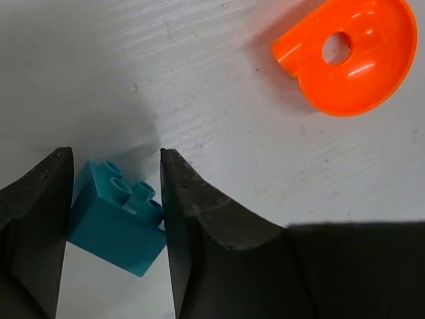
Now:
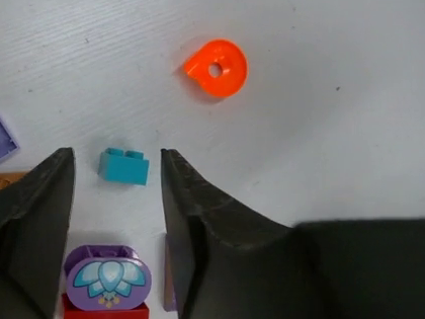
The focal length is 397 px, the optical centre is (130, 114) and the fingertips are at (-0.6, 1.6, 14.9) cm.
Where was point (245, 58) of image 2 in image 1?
[414, 26]
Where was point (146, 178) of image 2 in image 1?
[147, 267]
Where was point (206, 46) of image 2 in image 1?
out of view
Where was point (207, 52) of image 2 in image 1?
[331, 11]
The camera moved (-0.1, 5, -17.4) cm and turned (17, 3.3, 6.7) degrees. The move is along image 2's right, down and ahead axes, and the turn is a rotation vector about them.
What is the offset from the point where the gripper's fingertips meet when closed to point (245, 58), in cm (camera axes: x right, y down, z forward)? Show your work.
Same point in image 1: (414, 26)
Lens distortion: small
Without the rotation = (414, 26) rotated by (-17, -3.3, -6.7) degrees = (368, 117)
Shift in x = 368 − 245 = 123 px
Pixels from centre = 368 − 130 = 238 px
Depth = (focal length × move right − pixels from centre × move ahead) ÷ shift = (397 × (-0.1) − 238 × (-17.4)) ÷ 123 = (-39.7 − (-4141.2)) ÷ 123 = 4101.5 ÷ 123 = 33.3 cm
Right of the camera = (x − centre x) × depth ÷ focal length = (245 − 130) × 33.3 ÷ 397 = 9.6 cm
Down from the camera = (y − centre y) × depth ÷ focal length = (58 − 114) × 33.3 ÷ 397 = -4.7 cm
From the fingertips = (right, down, depth) − fingertips = (9.6, -4.7, 33.3) − (-0.6, 1.6, 14.9) = (10.2, -6.3, 18.4) cm
Is that point where the fingertips would close? no
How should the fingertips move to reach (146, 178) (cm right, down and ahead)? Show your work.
Same point in image 1: (147, 267)
Lens distortion: small
Without the rotation = (147, 267) rotated by (-17, -3.3, -6.7) degrees = (154, 422)
Shift in y = 422 − 178 = 244 px
Pixels from centre = 422 − 114 = 308 px
Depth = (focal length × move down − pixels from centre × move ahead) ÷ shift = (397 × 5 − 308 × (-17.4)) ÷ 244 = (1985 − (-5359.2)) ÷ 244 = 7344.2 ÷ 244 = 30.1 cm
Right of the camera = (x − centre x) × depth ÷ focal length = (146 − 130) × 30.1 ÷ 397 = 1.2 cm
Down from the camera = (y − centre y) × depth ÷ focal length = (178 − 114) × 30.1 ÷ 397 = 4.9 cm
From the fingertips = (right, down, depth) − fingertips = (1.2, 4.9, 30.1) − (-0.6, 1.6, 14.9) = (1.8, 3.3, 15.2) cm
Is that point where the fingertips would close? no
